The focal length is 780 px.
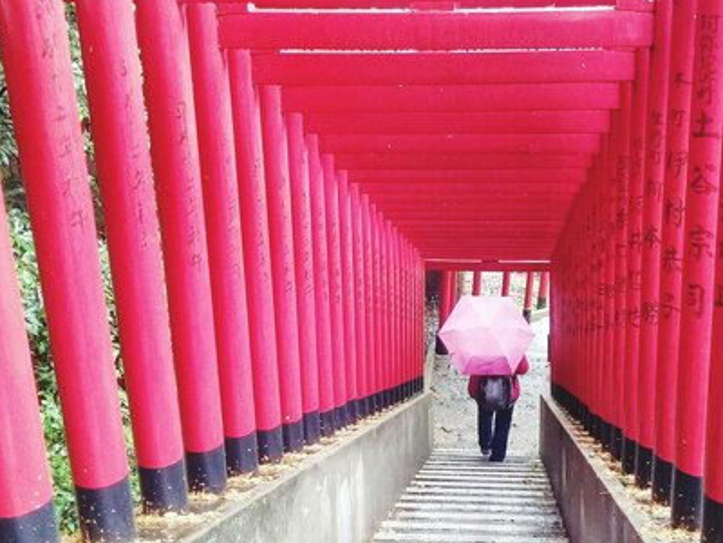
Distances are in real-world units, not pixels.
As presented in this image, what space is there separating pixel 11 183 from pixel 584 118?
4372 millimetres

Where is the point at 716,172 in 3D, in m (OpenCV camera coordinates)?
(1.40, -0.39, 2.97)

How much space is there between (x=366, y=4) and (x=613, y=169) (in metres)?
2.84

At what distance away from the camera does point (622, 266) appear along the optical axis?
16.7 ft

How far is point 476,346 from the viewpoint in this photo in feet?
30.2

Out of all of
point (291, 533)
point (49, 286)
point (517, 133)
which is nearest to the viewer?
point (49, 286)

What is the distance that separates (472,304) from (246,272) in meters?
6.32

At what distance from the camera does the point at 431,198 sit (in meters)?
9.30

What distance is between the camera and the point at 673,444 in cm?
346

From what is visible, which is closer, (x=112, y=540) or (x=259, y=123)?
(x=112, y=540)

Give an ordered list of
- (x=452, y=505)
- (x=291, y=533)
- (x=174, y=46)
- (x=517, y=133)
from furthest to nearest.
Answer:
1. (x=452, y=505)
2. (x=517, y=133)
3. (x=291, y=533)
4. (x=174, y=46)

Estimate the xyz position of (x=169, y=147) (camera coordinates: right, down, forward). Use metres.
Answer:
(-0.83, -0.54, 3.48)

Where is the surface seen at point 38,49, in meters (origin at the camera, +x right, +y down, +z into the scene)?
(-1.01, -0.70, 2.55)

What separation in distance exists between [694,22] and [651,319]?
157 centimetres

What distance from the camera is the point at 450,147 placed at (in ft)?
21.9

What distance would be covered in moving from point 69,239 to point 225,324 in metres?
1.47

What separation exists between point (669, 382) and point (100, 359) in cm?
243

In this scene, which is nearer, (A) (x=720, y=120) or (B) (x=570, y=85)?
(A) (x=720, y=120)

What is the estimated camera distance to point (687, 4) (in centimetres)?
330

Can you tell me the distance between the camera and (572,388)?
8.92m

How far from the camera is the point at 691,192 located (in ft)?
9.98

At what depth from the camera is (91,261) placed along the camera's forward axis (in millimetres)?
2761

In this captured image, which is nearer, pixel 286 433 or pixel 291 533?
pixel 291 533
